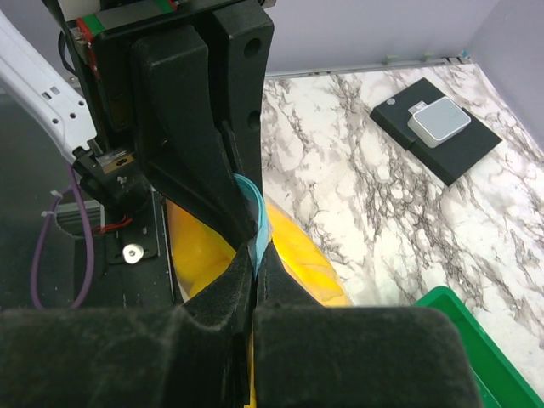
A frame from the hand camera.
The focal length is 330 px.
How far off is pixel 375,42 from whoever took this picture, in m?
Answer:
Maybe 0.727 m.
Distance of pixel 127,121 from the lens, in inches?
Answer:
About 5.4 in.
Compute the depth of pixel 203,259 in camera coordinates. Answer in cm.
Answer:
I'd estimate 21.4 cm.
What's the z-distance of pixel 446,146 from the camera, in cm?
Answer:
Close to 60.9 cm.
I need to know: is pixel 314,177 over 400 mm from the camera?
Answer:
yes
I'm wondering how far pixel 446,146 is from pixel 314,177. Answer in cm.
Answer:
Best guess: 25.8 cm.
